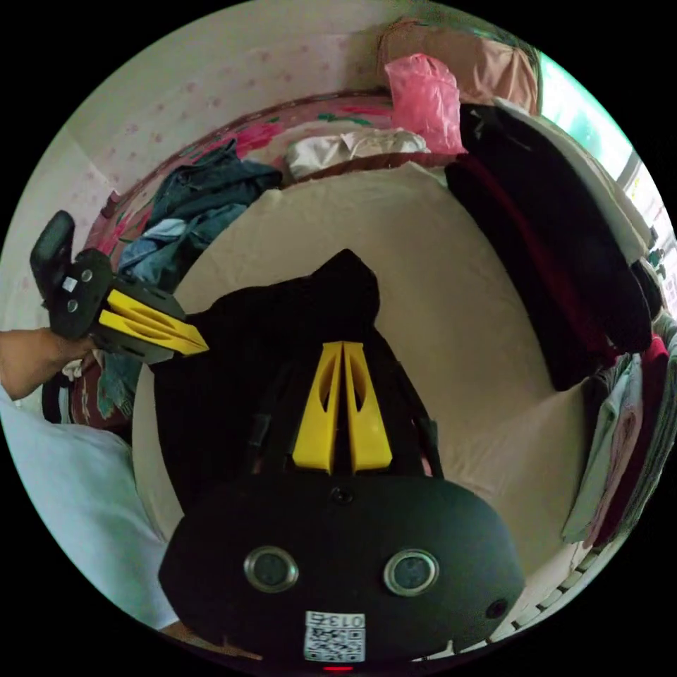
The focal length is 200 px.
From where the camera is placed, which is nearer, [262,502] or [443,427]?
[262,502]

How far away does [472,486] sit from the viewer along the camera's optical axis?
0.186 m

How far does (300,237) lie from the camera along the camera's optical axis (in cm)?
29.1

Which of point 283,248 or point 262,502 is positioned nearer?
point 262,502

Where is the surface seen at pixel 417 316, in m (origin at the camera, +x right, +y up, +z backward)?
(0.100, 0.037, -0.243)

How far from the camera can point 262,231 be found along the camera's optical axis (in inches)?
12.04

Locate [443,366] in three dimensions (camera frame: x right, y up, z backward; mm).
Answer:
(129, -26, -226)

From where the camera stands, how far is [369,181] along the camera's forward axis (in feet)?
1.020

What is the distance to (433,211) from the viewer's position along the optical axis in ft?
0.917

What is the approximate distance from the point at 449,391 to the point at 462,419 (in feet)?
0.139

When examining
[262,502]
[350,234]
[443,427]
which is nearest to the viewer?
[262,502]

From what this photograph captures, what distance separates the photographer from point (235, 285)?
28.4cm

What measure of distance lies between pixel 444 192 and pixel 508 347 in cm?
31.3

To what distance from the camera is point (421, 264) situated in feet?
0.849

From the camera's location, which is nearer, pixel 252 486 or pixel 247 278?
pixel 252 486

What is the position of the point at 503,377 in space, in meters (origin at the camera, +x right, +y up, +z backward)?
(0.221, -0.044, -0.213)

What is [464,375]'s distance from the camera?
221mm

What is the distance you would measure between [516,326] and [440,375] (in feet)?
0.503

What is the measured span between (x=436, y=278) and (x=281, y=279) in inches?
8.91

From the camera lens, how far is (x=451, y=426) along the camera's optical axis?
209mm

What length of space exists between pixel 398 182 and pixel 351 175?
0.097 metres

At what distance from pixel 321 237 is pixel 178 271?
33.3 cm

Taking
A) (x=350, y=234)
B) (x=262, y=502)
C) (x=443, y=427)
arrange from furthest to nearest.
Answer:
(x=350, y=234), (x=443, y=427), (x=262, y=502)
